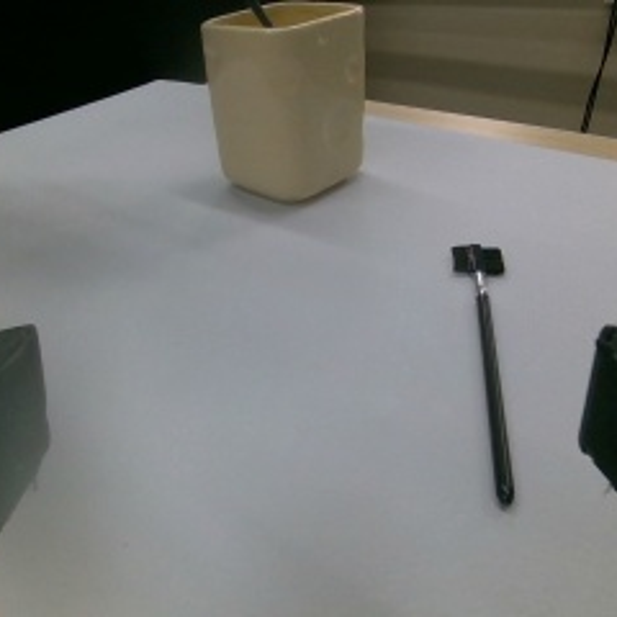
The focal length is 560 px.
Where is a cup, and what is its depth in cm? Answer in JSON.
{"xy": [284, 70], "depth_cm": 31.9}
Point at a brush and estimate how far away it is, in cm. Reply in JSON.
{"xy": [479, 263], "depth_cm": 28.8}
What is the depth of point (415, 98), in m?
1.565
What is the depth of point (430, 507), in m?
0.183
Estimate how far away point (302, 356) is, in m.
0.251
